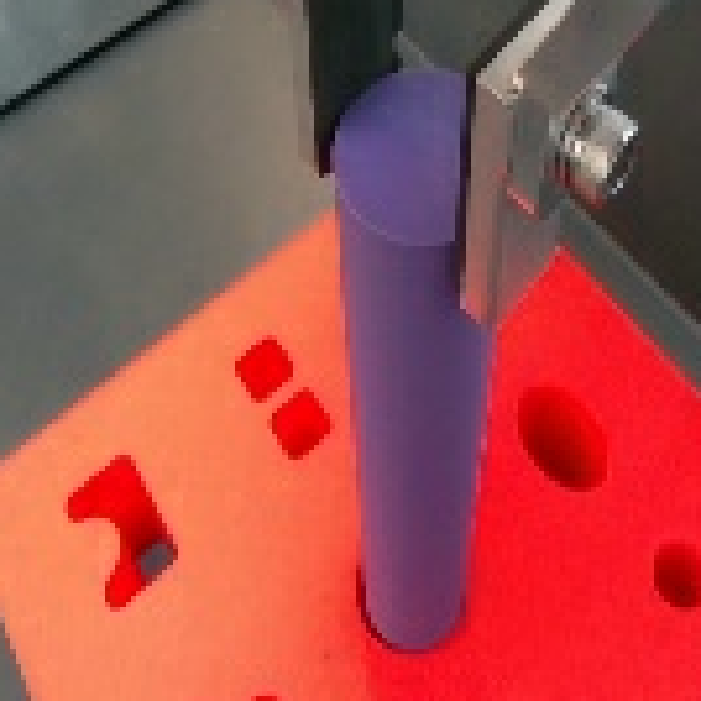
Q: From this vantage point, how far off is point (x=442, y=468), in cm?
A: 18.3 cm
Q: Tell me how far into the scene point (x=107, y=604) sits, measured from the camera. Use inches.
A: 10.6 in
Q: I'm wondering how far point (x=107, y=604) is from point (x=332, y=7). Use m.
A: 0.185 m
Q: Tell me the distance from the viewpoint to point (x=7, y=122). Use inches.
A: 18.2 in
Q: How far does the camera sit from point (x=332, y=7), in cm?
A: 14.1 cm
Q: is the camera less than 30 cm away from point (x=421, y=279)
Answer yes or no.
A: Yes
